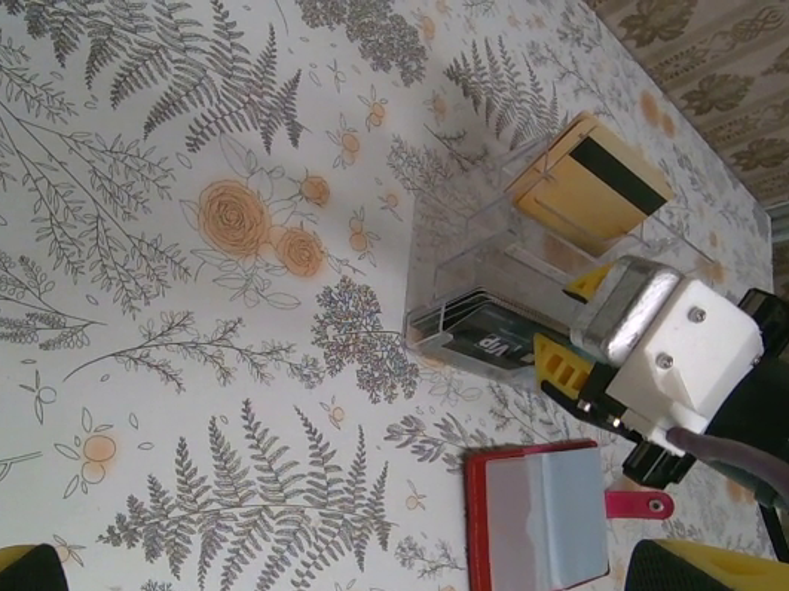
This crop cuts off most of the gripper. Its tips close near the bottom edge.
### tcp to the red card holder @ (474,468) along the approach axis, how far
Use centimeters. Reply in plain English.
The gripper's remaining advance to be level with the red card holder @ (474,468) is 22.7 cm.

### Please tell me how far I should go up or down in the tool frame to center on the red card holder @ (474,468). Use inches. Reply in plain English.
For the arm to point straight at the red card holder @ (474,468), its up/down shift in the gripper's frame is 5.9 in down.

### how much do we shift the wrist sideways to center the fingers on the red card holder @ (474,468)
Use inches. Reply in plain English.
For the fingers to line up with the red card holder @ (474,468), the hand should shift 3.4 in right.

